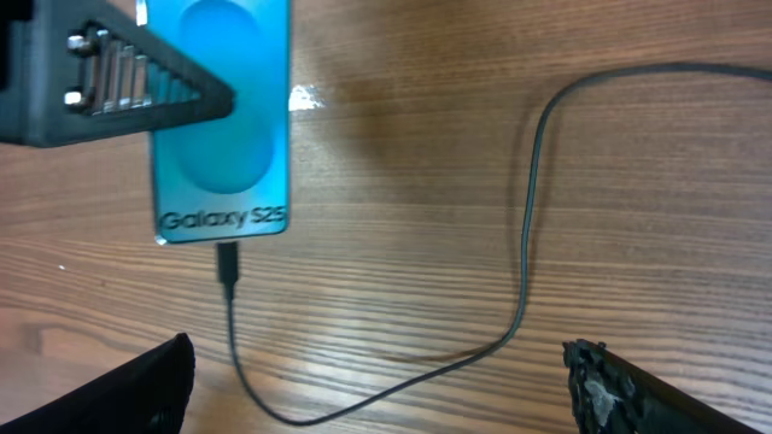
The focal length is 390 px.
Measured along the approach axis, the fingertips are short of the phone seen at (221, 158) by 12.1 cm.
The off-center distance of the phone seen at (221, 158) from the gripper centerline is 8.3 cm left.
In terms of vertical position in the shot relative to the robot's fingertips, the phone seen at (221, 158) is further up.
